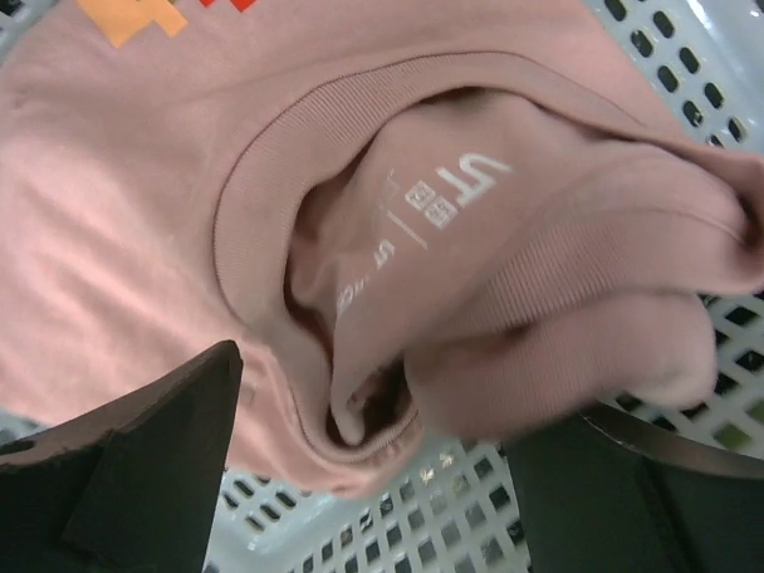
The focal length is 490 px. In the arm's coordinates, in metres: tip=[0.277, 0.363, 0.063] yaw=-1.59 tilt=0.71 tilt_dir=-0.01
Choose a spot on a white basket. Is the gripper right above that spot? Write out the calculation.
White basket: at (441, 533)
Where the gripper would land: (361, 363)
Offset right in the image ≈ 0.026 m
Offset up in the image ≈ -0.058 m
Image right, in the arm's axes = (cos(yaw), sin(yaw)) = (cos(-1.59), sin(-1.59)) = (-0.019, -1.000)
Image up, in the arm's axes = (-sin(yaw), cos(yaw)) = (1.000, -0.019)
Move = offset right × image right + offset up × image up = 0.026 × (-0.019, -1.000) + (-0.058) × (1.000, -0.019) = (-0.058, -0.025) m
Target = tip + move = (0.277, 0.363) + (-0.058, -0.025) = (0.219, 0.338) m
Distance to move = √((-0.058)² + (-0.025)²) = 0.063 m
Lined up (within 0.02 m)? 0.063 ≥ 0.02, so no
